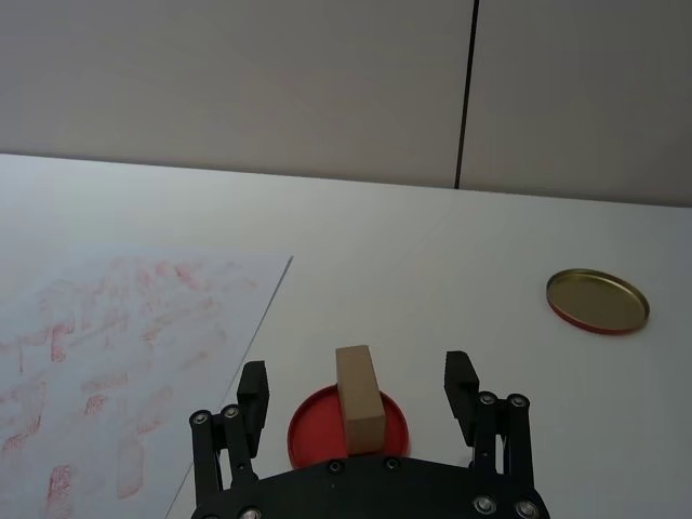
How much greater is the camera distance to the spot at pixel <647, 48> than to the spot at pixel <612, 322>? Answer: Something like 5.8 centimetres.
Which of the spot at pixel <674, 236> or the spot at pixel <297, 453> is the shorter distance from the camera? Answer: Pretty sure it's the spot at pixel <297, 453>.
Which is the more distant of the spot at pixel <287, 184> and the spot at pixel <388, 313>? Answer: The farther one is the spot at pixel <287, 184>.
